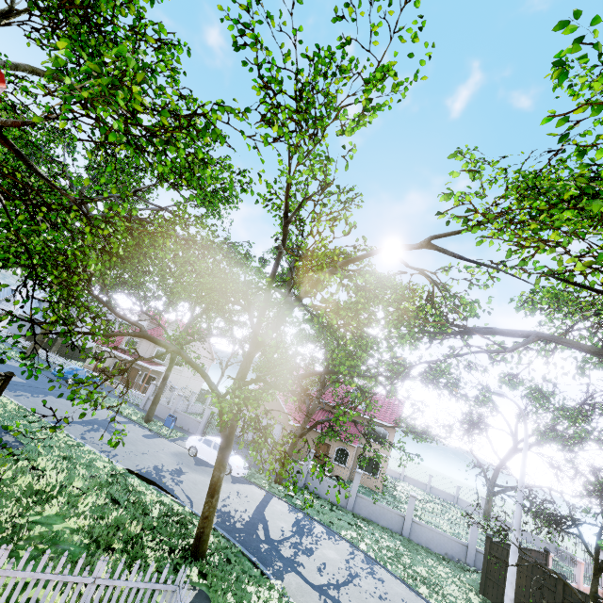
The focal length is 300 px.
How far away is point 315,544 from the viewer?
13.8 metres

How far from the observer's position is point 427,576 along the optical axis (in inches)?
575

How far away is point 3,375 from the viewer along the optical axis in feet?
39.6

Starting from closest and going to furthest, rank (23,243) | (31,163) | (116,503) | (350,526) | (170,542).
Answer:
(31,163) < (23,243) < (170,542) < (116,503) < (350,526)

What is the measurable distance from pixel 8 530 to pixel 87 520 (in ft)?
6.05

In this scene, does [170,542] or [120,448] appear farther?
[120,448]

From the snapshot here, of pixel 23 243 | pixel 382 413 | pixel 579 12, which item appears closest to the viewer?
pixel 579 12

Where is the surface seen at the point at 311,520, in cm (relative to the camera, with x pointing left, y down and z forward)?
(-54, 1198, 1648)

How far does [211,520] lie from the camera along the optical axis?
32.3ft

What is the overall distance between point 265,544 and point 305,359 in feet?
24.5

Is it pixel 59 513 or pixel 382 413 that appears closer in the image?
pixel 59 513

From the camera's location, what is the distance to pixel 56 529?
8281 mm

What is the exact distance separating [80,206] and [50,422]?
1711cm

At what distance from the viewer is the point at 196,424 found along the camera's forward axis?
26.0m

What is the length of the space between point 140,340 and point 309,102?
3734 cm

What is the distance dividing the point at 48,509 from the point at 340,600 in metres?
9.82

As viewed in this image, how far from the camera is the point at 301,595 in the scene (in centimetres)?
974

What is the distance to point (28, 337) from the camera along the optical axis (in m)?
36.2

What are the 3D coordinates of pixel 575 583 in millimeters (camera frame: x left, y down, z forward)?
(-16596, 17110, 18281)

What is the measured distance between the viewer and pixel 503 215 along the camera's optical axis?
7.57 meters

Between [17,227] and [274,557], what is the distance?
520 inches

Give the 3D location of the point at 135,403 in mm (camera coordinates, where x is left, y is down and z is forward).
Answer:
(15935, 9796, 28891)

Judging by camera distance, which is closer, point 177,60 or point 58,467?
point 177,60
